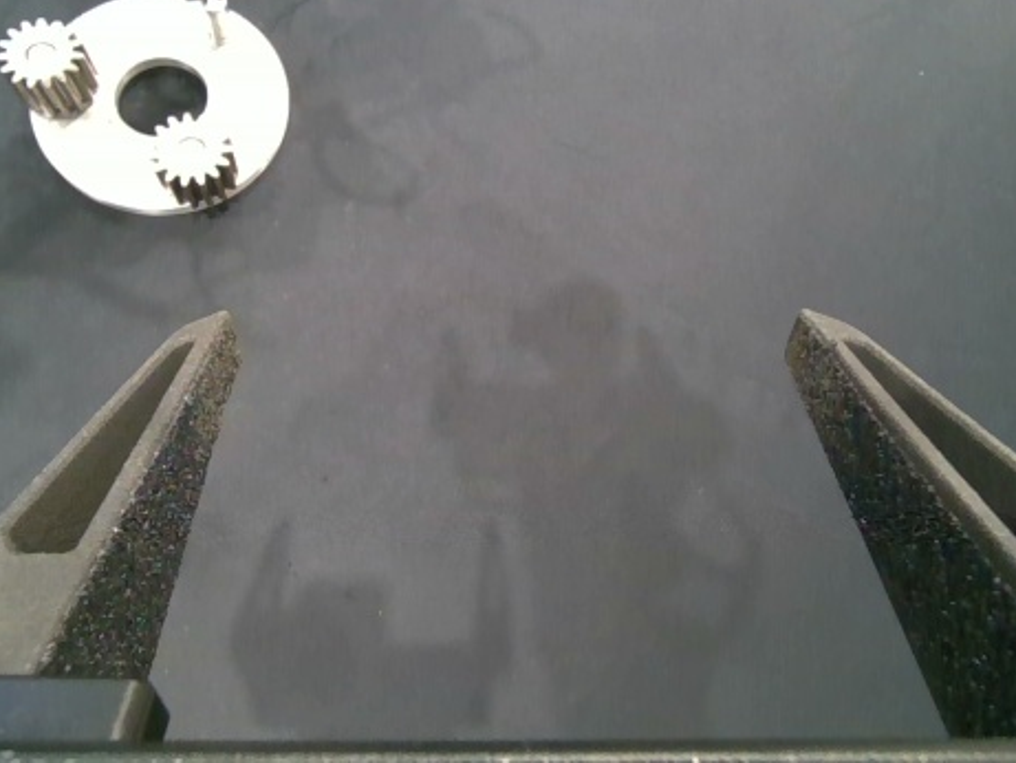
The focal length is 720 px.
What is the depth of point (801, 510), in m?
0.39
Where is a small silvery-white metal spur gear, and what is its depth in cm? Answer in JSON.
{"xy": [47, 65], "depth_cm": 36.8}
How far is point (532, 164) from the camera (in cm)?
42.4
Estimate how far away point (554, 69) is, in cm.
44.4
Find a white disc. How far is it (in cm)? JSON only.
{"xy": [144, 31], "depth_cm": 40.6}
